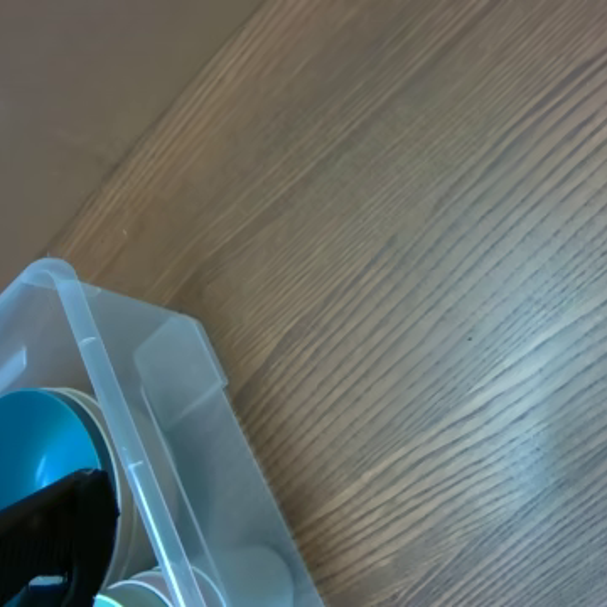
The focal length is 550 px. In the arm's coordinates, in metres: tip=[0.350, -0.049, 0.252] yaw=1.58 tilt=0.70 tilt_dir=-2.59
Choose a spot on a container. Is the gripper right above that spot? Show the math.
Container: at (137, 334)
Going straight down, the gripper lands at: (540, 419)
Gap right in the image ≈ -0.283 m
Gap up in the image ≈ 0.057 m
Image right, in the arm's axes = (cos(yaw), sin(yaw)) = (cos(1.58), sin(1.58)) = (-0.009, 1.000)
Image up, in the arm's axes = (-sin(yaw), cos(yaw)) = (-1.000, -0.009)
Move = gap right × image right + gap up × image up = -0.283 × (-0.009, 1.000) + 0.057 × (-1.000, -0.009) = (-0.054, -0.284) m
Goal = tip + move = (0.350, -0.049) + (-0.054, -0.284) = (0.296, -0.333) m
Distance to move = √((-0.054)² + (-0.284)²) = 0.289 m
Lined up (within 0.02 m)? 0.289 ≥ 0.02, so no
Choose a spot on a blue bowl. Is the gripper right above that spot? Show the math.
Blue bowl: at (31, 440)
Going straight down, the gripper lands at: (540, 419)
Gap right in the image ≈ -0.383 m
Gap up in the image ≈ -0.025 m
Image right, in the arm's axes = (cos(yaw), sin(yaw)) = (cos(1.58), sin(1.58)) = (-0.009, 1.000)
Image up, in the arm's axes = (-sin(yaw), cos(yaw)) = (-1.000, -0.009)
Move = gap right × image right + gap up × image up = -0.383 × (-0.009, 1.000) + (-0.025) × (-1.000, -0.009) = (0.028, -0.383) m
Goal = tip + move = (0.350, -0.049) + (0.028, -0.383) = (0.378, -0.432) m
Distance to move = √(0.028² + (-0.383)²) = 0.384 m
Lined up (within 0.02 m)? 0.384 ≥ 0.02, so no
